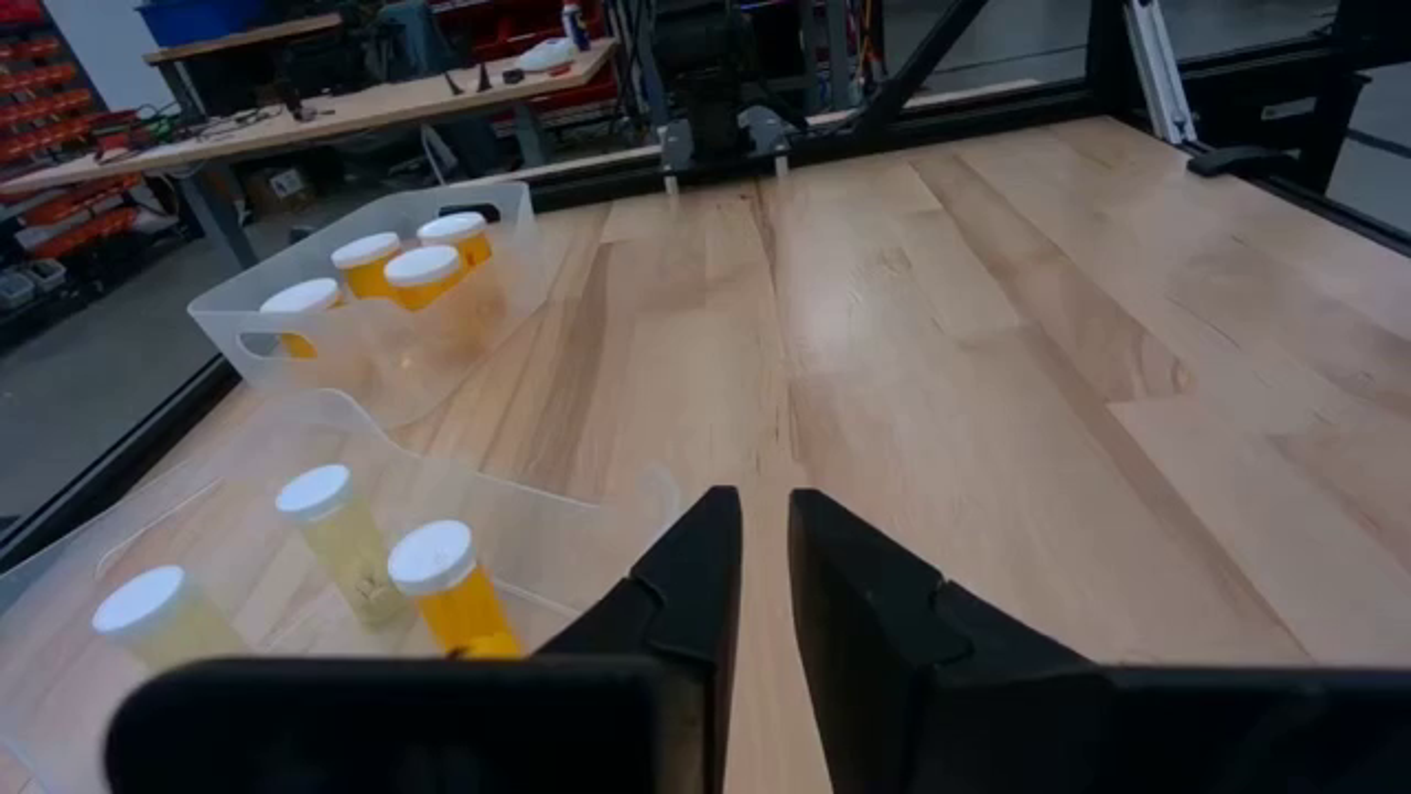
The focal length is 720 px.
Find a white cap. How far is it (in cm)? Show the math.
Position in the image: (433, 554)
Edge pixels: (389, 564), (472, 551)
Span in pixels = √((472 − 389)² + (564 − 551)²) = 84 px
True span ≈ 2.6 cm
Depth = focal length × true span / span in pixels = 720 × 2.6 / 84 = 22.3 cm
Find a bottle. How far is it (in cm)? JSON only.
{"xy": [320, 499], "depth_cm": 25.7}
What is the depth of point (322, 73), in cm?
304.4
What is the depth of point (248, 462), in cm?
41.2
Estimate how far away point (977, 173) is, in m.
0.601
